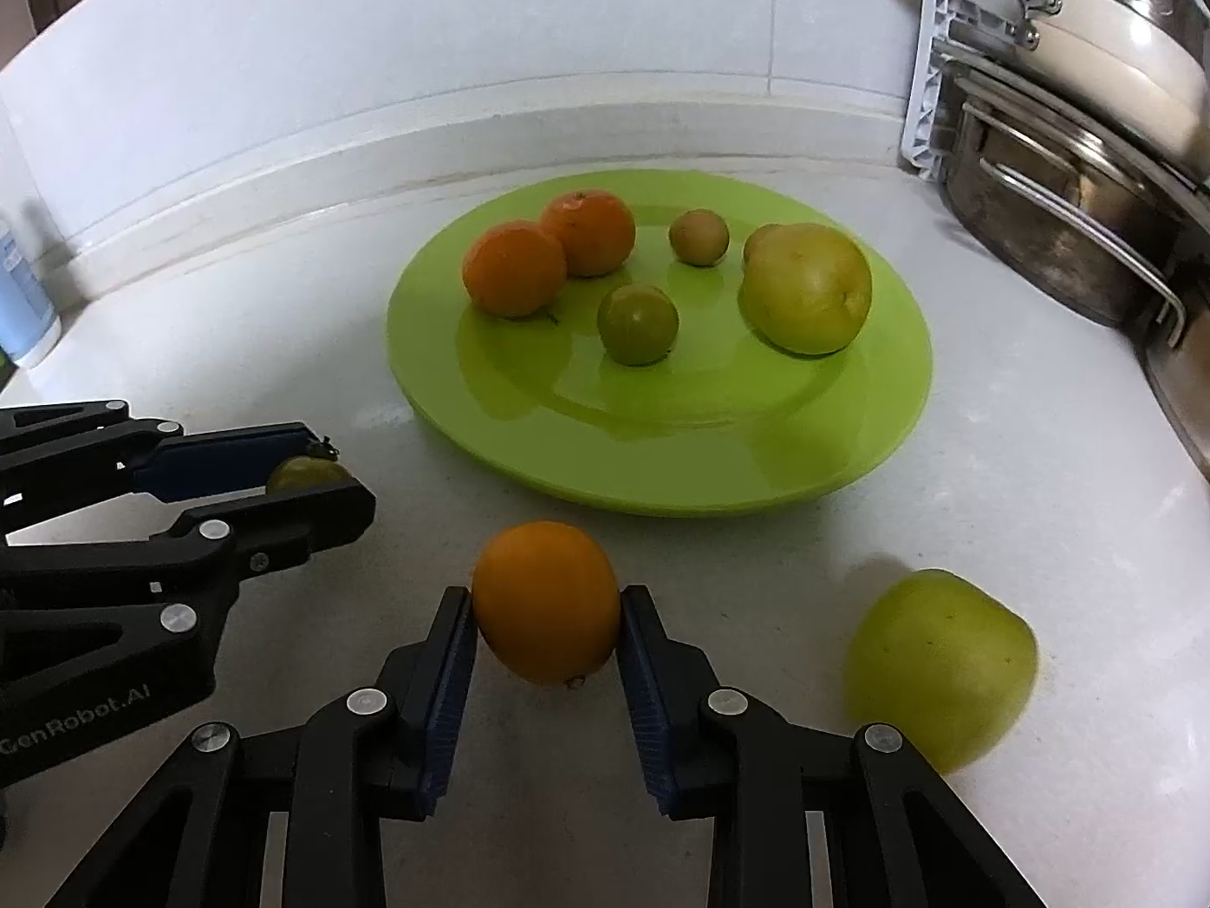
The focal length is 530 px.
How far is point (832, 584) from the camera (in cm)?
13.3
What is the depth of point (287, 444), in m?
0.144
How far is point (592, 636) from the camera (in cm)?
10.0
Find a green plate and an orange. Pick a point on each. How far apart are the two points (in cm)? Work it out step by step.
Green plate: at (867, 451), depth ~ 13.8 cm
Orange: at (546, 603), depth ~ 10.0 cm
Difference across the image ~ 10.0 cm
Depth difference = 13.8 - 10.0 = 3.8 cm
Straight-line distance = sqrt(difference across the image**2 + depth difference**2) = sqrt(10.0**2 + 3.8**2) = 10.7 cm
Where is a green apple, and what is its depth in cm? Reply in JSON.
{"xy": [940, 663], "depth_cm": 7.9}
